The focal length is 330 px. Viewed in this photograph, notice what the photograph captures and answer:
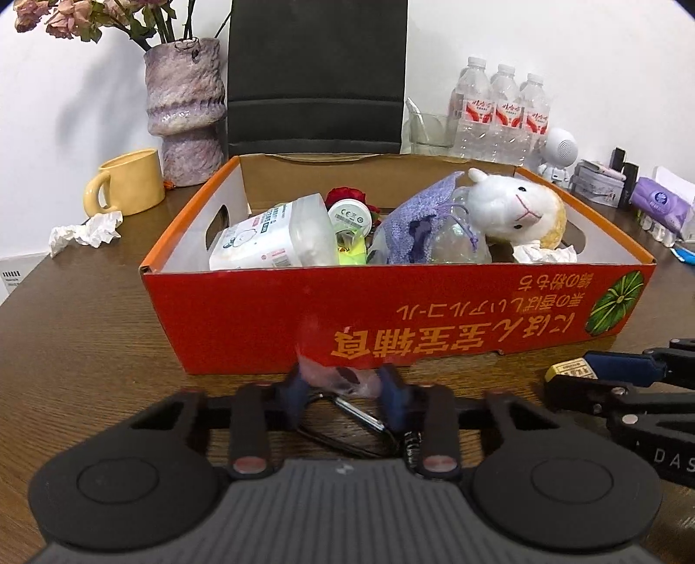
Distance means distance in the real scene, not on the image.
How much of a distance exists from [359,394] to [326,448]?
0.112 ft

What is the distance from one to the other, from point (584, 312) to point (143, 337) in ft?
0.97

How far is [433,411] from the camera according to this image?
83mm

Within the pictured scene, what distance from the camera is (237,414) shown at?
0.08 m

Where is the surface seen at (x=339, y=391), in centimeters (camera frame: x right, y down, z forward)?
(-0.4, 5.2, 16.0)

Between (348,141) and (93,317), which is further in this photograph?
(348,141)

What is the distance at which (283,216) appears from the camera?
202 mm

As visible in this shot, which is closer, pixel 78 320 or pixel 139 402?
pixel 139 402

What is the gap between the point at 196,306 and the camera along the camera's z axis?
0.448 ft

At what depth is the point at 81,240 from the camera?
11.79 inches

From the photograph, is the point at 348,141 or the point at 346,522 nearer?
the point at 346,522

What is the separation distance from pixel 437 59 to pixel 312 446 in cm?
60.4

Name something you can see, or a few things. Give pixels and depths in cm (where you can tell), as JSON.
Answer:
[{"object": "white plush sheep", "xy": [517, 206], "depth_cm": 19.5}, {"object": "small clear plastic packet", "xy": [335, 373]}, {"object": "tissue pack", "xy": [660, 204]}, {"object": "purple vase", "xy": [187, 109], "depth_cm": 38.1}, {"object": "wipes pack", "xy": [261, 239], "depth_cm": 18.8}, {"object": "carabiner", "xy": [361, 417], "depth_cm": 15.0}]

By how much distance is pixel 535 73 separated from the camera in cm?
45.3

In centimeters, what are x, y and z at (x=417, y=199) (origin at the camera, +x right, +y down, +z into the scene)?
(5.1, -6.6, 22.7)

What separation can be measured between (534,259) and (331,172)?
0.22 meters

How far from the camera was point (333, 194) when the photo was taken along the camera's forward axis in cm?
28.9

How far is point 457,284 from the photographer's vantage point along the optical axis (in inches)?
5.61
